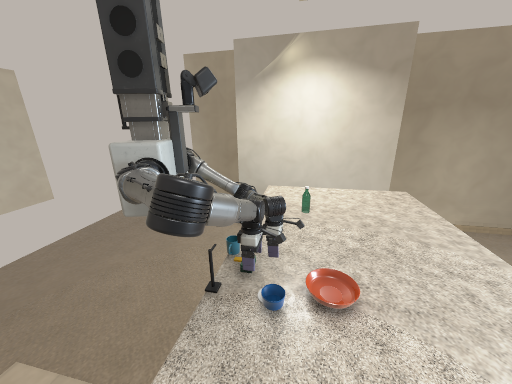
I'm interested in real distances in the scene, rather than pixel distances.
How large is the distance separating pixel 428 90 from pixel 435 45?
0.531 metres

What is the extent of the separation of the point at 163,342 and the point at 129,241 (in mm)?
1944

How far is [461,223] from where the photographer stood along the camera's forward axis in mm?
3365

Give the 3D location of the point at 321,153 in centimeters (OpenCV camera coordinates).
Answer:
(91.5, -53.8, 303.9)

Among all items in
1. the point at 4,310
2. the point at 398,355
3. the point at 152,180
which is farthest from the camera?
the point at 4,310

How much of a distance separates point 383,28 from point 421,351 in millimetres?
3113

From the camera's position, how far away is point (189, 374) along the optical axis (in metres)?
0.654

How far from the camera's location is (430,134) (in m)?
3.101

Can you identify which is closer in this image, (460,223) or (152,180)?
(152,180)

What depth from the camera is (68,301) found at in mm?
2150

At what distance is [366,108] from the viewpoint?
108.59 inches

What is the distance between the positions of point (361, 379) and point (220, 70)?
12.613 feet

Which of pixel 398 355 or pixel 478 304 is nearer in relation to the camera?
pixel 398 355

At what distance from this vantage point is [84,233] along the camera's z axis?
11.460 ft

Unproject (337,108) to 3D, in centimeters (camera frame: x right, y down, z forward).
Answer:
(106.0, -108.6, 282.8)

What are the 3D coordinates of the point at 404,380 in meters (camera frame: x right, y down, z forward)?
(0.431, 0.547, 0.631)

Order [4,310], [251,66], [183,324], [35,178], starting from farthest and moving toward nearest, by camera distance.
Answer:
[35,178], [251,66], [4,310], [183,324]

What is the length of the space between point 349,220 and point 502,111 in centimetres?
307.2

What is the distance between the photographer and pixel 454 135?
3044 millimetres

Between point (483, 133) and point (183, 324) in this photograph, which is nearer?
point (183, 324)

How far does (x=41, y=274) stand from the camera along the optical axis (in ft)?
8.353

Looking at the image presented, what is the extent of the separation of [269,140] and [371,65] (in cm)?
151.7

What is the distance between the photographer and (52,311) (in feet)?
6.684
